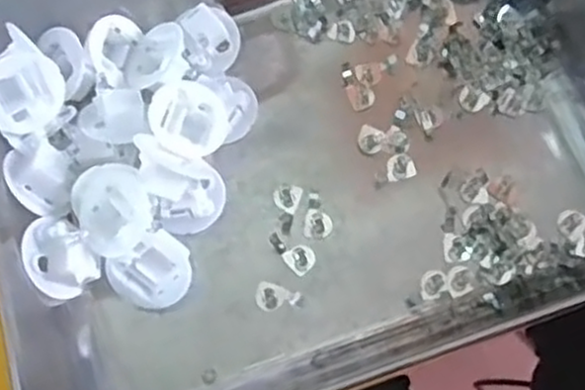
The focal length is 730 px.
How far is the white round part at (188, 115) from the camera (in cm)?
30.5
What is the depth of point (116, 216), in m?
0.277
